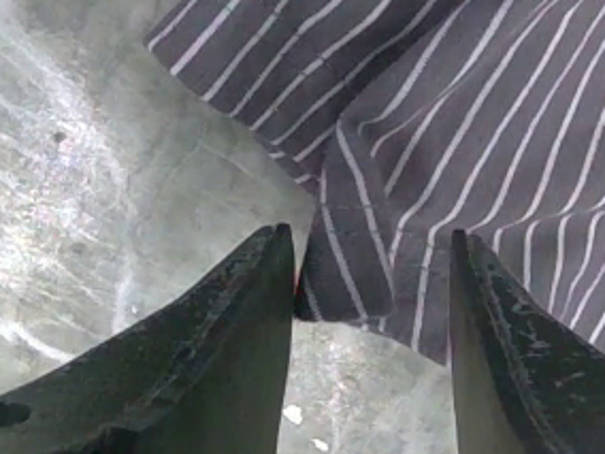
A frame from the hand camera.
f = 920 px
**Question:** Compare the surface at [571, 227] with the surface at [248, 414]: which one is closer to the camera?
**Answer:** The surface at [248, 414].

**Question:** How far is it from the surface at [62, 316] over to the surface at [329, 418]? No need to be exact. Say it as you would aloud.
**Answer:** Two inches.

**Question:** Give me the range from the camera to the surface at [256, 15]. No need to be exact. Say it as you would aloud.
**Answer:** Six inches.

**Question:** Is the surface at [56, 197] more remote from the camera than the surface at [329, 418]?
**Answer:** No.

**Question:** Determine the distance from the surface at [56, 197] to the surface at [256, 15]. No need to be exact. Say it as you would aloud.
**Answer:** Two inches.

